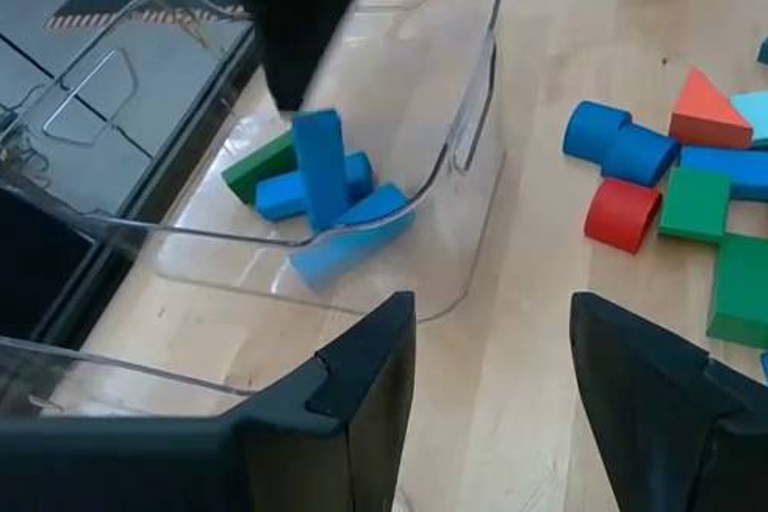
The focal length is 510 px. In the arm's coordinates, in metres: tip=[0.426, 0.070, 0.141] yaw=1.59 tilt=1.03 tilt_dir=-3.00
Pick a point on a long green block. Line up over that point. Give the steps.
Long green block: at (753, 298)
Where the gripper would land: (537, 475)
Offset right in the image ≈ 0.102 m
Offset up in the image ≈ 0.061 m
Image right, in the arm's axes = (cos(yaw), sin(yaw)) = (cos(1.59), sin(1.59)) = (-0.019, 1.000)
Image up, in the arm's axes = (-sin(yaw), cos(yaw)) = (-1.000, -0.019)
Move = offset right × image right + offset up × image up = 0.102 × (-0.019, 1.000) + 0.061 × (-1.000, -0.019) = (-0.063, 0.101) m
Target = tip + move = (0.426, 0.070) + (-0.063, 0.101) = (0.363, 0.171) m
Distance to move = √((-0.063)² + 0.101²) = 0.119 m
Lined up before the move (within 0.02 m)? 0.119 ≥ 0.02, so no
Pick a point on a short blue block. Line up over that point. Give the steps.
Short blue block: at (596, 121)
Where the gripper would land: (537, 475)
Offset right in the image ≈ 0.057 m
Offset up in the image ≈ 0.182 m
Image right, in the arm's axes = (cos(yaw), sin(yaw)) = (cos(1.59), sin(1.59)) = (-0.019, 1.000)
Image up, in the arm's axes = (-sin(yaw), cos(yaw)) = (-1.000, -0.019)
Move = offset right × image right + offset up × image up = 0.057 × (-0.019, 1.000) + 0.182 × (-1.000, -0.019) = (-0.183, 0.054) m
Target = tip + move = (0.426, 0.070) + (-0.183, 0.054) = (0.243, 0.124) m
Distance to move = √((-0.183)² + 0.054²) = 0.191 m
Lined up before the move (within 0.02 m)? 0.191 ≥ 0.02, so no
